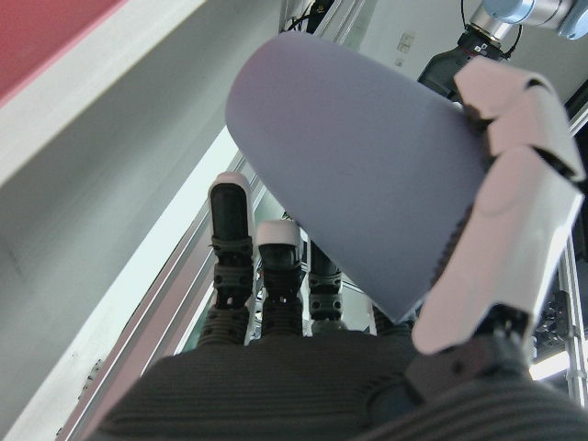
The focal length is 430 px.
Is the spot at pixel (437,175) nearer to the camera than the spot at pixel (469,428), or the other way round? The spot at pixel (469,428)
The spot at pixel (307,122) vs the spot at pixel (538,404): how much deeper into the scene is the first? 0.075m
Work out which of the spot at pixel (275,171) and the spot at pixel (434,405) is closer to the camera. The spot at pixel (434,405)
Give me the depth of the spot at pixel (360,185). 0.128m
how far away is the spot at pixel (437,175) from the spot at pixel (538,404) 0.069m
How far is it from the spot at pixel (307,122) over to the spot at pixel (360,185)? 0.030m
I'm wondering how far the spot at pixel (275,171) is from the spot at pixel (469,428). 0.103m
